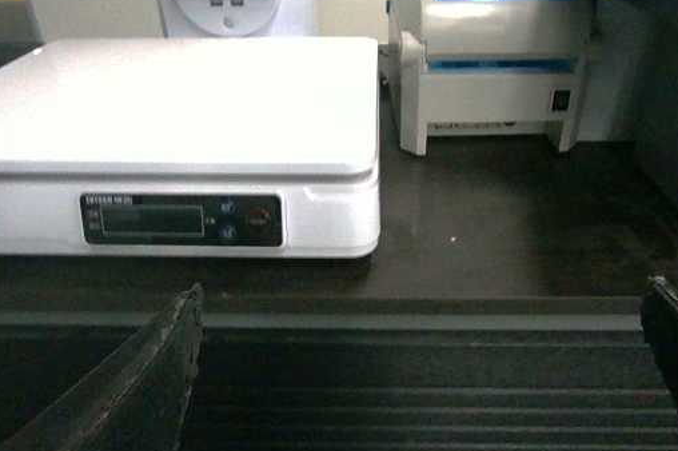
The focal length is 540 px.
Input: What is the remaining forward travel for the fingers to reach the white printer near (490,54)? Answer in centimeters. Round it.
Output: 40 centimeters
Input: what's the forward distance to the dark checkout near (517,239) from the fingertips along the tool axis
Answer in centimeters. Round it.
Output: 27 centimeters
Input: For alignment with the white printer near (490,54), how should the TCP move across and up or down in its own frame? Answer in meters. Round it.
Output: right 0.10 meters; down 0.07 meters
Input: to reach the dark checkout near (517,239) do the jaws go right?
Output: yes
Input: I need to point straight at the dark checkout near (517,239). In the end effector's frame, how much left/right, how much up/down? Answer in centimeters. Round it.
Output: right 10 centimeters; down 18 centimeters
